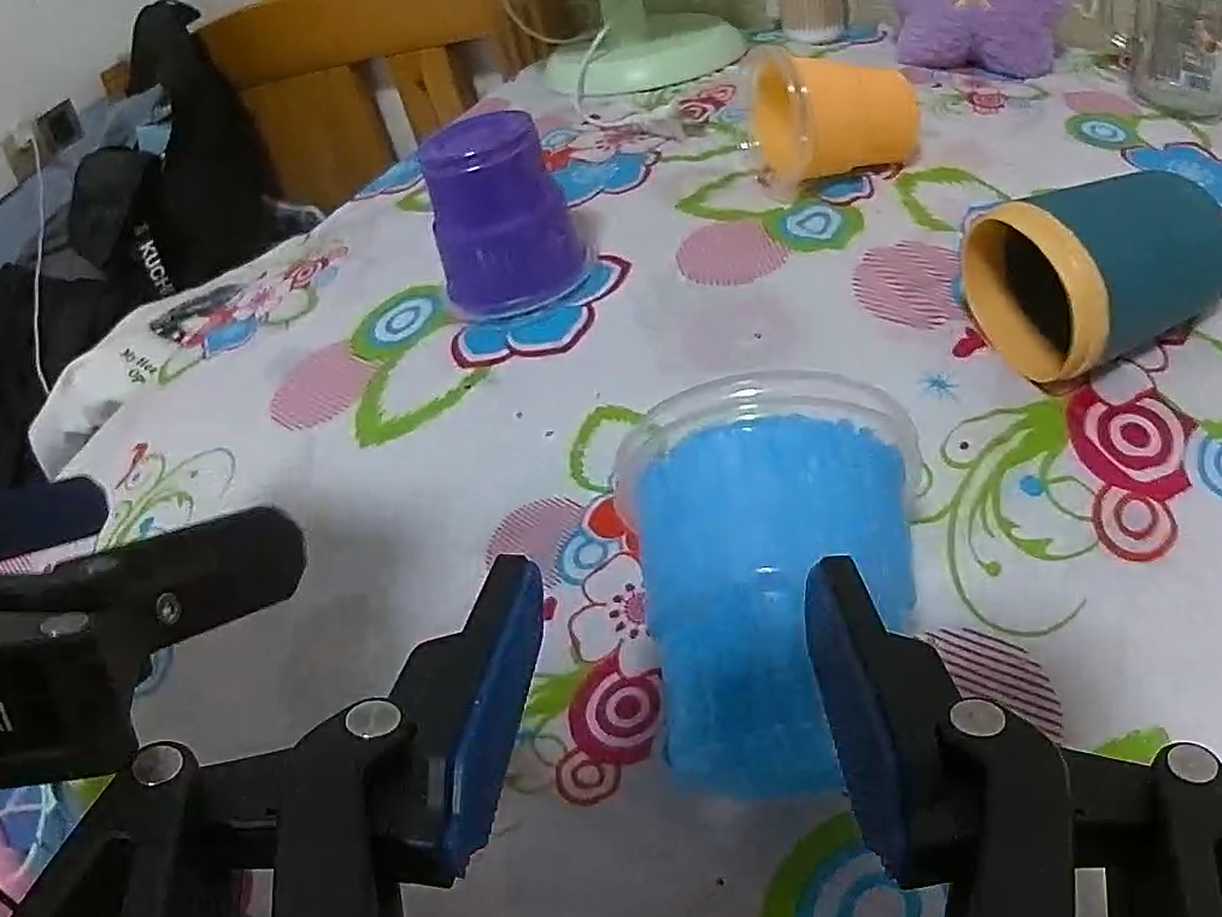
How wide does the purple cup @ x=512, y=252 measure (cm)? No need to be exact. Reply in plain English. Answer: Edge to edge, the purple cup @ x=512, y=252 spans 6 cm.
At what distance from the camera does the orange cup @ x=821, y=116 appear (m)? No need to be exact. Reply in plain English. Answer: The z-distance from the camera to the orange cup @ x=821, y=116 is 0.33 m.
